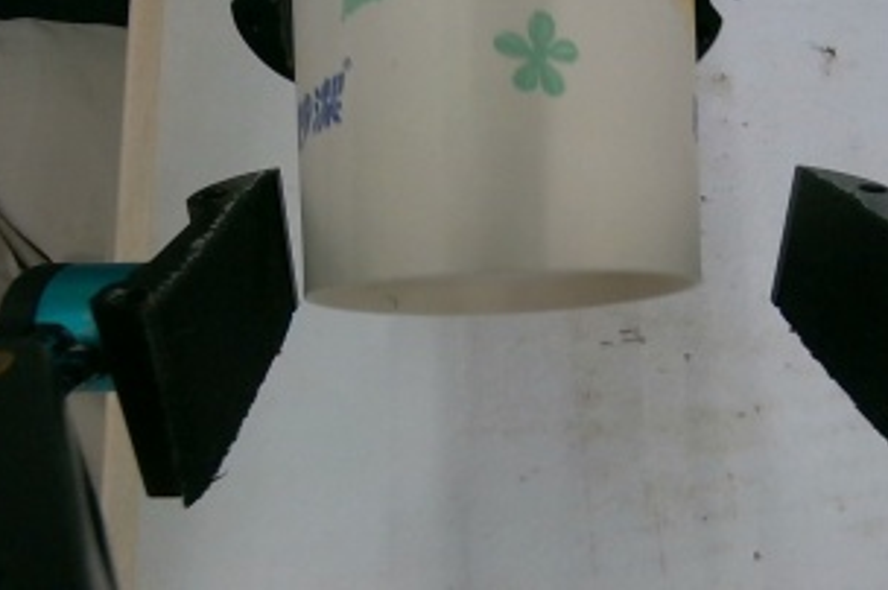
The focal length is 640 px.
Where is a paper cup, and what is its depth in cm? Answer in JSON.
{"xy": [500, 197], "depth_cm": 8.1}
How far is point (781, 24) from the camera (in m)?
0.258
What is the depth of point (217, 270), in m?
0.078
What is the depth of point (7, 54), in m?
0.356
